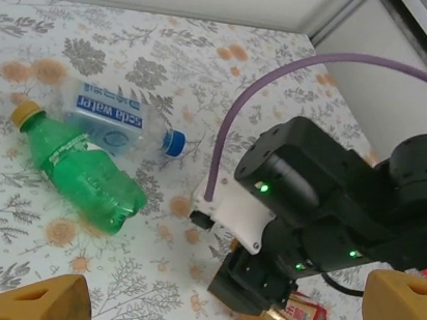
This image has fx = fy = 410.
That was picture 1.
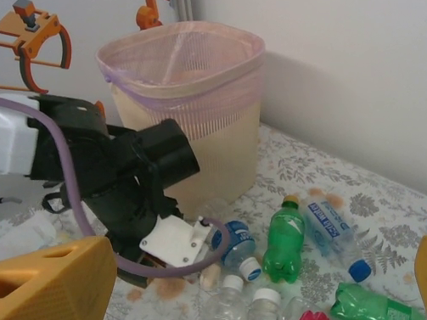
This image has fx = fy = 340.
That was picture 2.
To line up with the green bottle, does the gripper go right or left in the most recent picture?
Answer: right
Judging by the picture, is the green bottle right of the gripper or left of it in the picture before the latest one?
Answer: left
